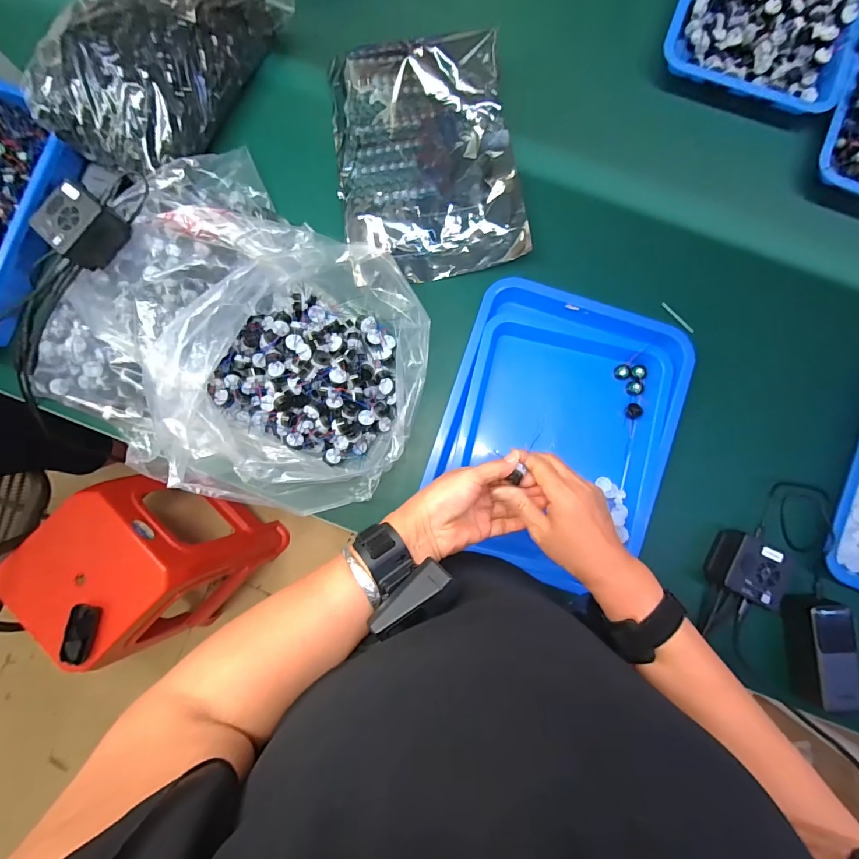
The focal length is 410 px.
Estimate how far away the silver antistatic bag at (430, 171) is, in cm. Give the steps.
Opposite edges: (405, 42), (446, 278)
Actual span: about 34.2 cm
Apparent span = sqrt((446 - 405)^2 + (278 - 42)^2) = 240 px
Distance = focal length * actual span / apparent span = 410 * 34.2 / 240 = 58.4 cm
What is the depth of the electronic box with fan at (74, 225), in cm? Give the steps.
Opposite edges: (46, 199), (115, 256)
Actual span: about 11.2 cm
Apparent span = sqrt((115 - 46)^2 + (256 - 199)^2) = 89 px
Distance = focal length * actual span / apparent span = 410 * 11.2 / 89 = 51.6 cm
